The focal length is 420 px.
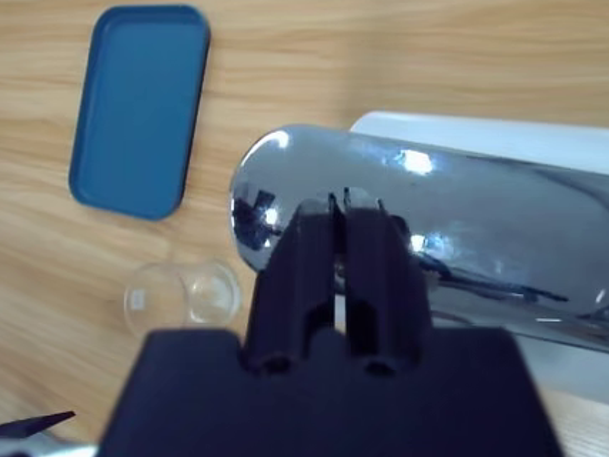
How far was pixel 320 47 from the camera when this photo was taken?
16.04 inches

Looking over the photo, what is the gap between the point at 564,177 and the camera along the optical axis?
0.129 m

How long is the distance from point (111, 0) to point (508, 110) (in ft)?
1.559

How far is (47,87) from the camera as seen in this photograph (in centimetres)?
56.5

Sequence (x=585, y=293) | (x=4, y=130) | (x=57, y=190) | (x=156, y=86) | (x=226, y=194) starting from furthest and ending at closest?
(x=4, y=130)
(x=57, y=190)
(x=156, y=86)
(x=226, y=194)
(x=585, y=293)

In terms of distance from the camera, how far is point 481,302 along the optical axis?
13.2cm

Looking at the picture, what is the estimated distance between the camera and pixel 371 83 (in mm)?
384

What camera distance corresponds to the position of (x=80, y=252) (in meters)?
0.530

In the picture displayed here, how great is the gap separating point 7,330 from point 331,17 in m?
0.567

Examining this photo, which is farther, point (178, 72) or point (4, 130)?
point (4, 130)

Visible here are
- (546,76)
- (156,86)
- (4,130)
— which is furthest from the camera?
(4,130)

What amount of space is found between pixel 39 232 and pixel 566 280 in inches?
23.89

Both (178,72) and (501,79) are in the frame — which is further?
(178,72)

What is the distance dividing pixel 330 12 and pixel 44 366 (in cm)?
53.7

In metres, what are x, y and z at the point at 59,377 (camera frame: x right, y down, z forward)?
(-0.302, 0.184, 0.539)

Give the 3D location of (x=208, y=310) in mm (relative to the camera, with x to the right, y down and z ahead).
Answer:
(-99, 85, 446)

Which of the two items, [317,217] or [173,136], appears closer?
[317,217]

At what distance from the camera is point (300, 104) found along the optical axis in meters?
0.414

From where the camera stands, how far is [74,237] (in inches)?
21.05

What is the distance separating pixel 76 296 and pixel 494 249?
0.527 meters

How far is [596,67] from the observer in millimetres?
308

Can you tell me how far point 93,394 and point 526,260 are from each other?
534 mm

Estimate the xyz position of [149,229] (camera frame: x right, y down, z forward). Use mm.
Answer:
(-174, 1, 487)
